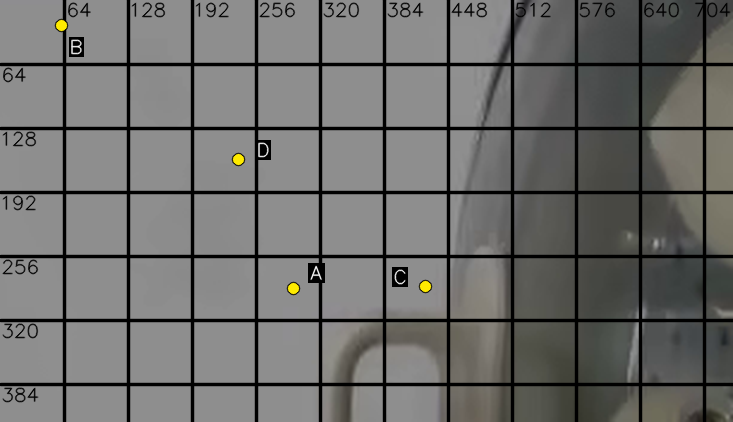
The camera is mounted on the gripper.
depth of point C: 19.2 inches
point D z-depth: 19.2 inches
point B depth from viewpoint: 19.1 inches
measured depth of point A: 18.7 inches
